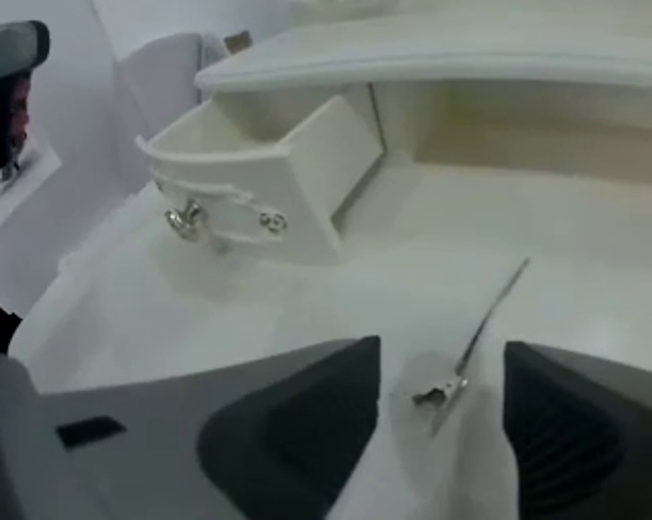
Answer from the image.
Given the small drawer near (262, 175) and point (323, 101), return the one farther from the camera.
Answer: point (323, 101)
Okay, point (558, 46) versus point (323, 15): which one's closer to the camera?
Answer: point (558, 46)
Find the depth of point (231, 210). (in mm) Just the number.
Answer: 172
